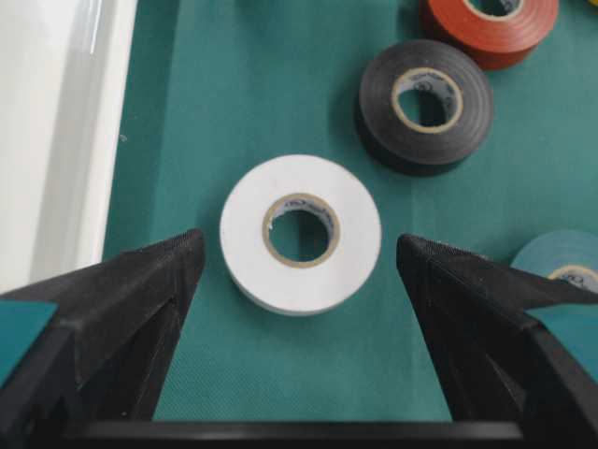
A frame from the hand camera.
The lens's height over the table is 0.282 m.
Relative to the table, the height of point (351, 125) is 0.000 m.
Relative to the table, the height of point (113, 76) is 0.041 m.
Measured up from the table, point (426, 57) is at 0.018 m.
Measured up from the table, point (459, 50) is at 0.018 m.
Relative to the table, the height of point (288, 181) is 0.017 m.
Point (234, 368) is 0.000 m above the table.
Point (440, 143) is 0.018 m above the table.
